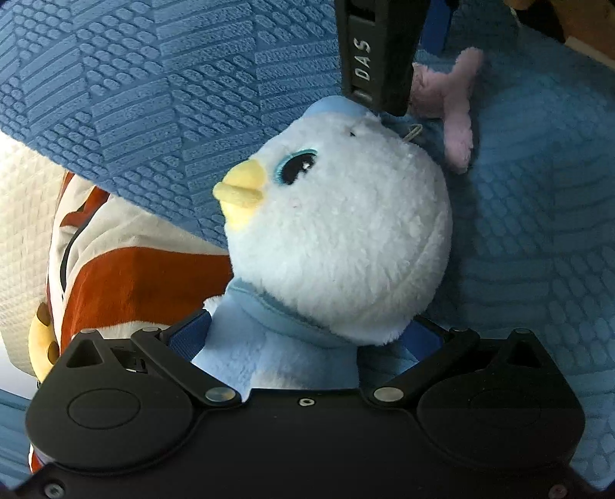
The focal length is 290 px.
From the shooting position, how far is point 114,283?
0.218 meters

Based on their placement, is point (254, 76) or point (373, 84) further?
point (254, 76)

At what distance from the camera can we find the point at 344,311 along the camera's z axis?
104 millimetres

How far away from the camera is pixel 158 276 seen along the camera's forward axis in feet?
0.799

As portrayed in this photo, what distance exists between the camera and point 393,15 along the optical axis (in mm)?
69

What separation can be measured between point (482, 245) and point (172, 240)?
27.3cm

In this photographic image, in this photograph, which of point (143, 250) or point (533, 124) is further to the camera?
point (143, 250)

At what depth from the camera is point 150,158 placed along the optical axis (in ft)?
0.605

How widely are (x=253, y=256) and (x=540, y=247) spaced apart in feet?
0.459

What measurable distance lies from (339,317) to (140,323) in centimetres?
18.0

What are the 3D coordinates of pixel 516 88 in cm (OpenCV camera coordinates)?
(14.1, -10.6, 13.0)

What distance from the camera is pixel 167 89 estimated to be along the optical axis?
154 mm

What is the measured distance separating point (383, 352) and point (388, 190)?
3.71 inches

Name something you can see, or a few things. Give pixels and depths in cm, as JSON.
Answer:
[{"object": "blue quilted cushion", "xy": [538, 238], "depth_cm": 11.2}, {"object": "plush bird", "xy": [338, 230], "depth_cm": 10.2}]

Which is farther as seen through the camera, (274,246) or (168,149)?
(168,149)

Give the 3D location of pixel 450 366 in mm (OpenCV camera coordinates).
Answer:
(42, 34, 70)

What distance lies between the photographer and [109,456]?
0.033m

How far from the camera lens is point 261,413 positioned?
0.056 m
